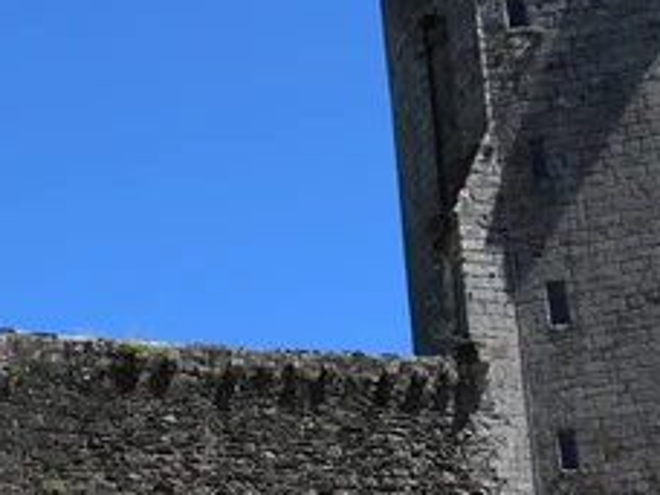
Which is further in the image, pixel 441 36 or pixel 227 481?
pixel 441 36

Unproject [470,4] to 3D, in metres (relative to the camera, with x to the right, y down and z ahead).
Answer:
(1.54, -2.68, 20.88)

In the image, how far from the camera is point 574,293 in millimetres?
19437

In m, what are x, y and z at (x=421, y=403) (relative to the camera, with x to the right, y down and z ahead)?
(0.90, 1.56, 19.04)

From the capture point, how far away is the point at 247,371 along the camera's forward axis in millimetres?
18614

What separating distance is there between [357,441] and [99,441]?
2594mm

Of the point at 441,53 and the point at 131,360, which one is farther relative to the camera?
the point at 441,53

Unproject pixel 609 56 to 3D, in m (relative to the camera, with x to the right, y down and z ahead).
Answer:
(2.94, -2.02, 20.22)

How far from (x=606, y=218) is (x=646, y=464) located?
2.58 m

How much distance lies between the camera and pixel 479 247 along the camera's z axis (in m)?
19.7

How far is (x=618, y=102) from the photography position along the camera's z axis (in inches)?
788

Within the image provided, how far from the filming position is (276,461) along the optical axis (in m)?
18.4

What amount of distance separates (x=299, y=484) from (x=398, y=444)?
1.12 metres

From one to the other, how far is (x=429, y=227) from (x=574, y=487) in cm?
349

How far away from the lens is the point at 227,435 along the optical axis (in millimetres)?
18320

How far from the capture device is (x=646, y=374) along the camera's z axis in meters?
19.0

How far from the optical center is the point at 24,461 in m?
17.5

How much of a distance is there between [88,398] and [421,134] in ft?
18.6

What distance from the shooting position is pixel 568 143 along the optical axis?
65.5 feet

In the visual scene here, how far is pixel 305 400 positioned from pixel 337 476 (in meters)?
0.81
